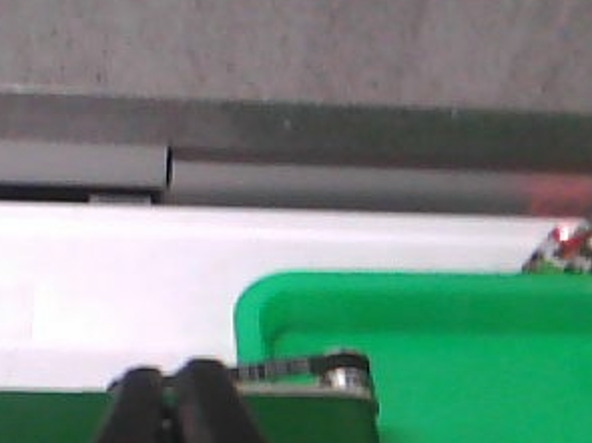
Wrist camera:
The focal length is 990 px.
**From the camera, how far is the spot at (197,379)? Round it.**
About 11 centimetres

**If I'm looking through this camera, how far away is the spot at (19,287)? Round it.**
About 54 centimetres

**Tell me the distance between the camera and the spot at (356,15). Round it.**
About 62 centimetres

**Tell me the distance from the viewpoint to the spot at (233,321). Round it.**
About 55 centimetres

